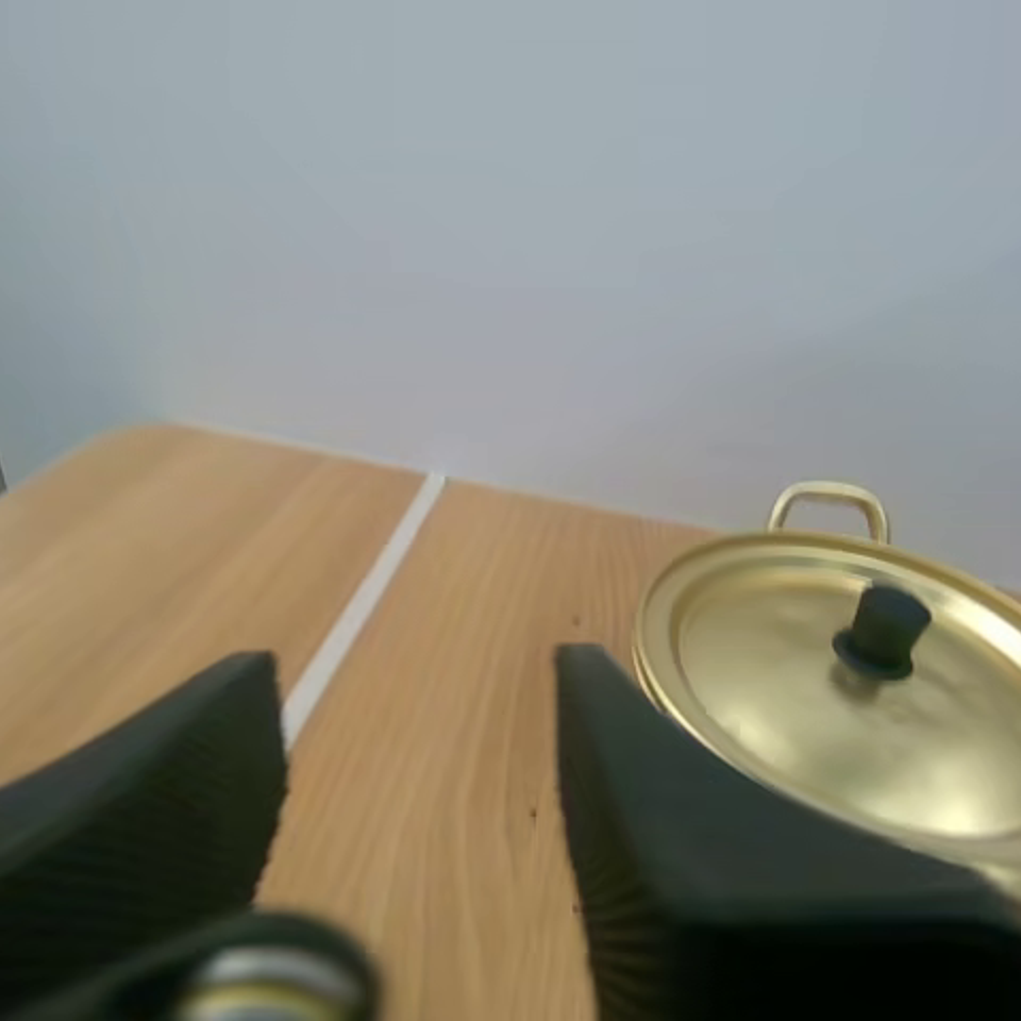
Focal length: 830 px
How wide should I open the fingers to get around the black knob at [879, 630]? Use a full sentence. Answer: In reality, the black knob at [879, 630] is 2.2 centimetres wide.
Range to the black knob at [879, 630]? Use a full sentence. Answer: The black knob at [879, 630] sits 27.8 centimetres from the camera.
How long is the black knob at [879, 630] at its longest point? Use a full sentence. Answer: The length of the black knob at [879, 630] is about 3.3 centimetres.
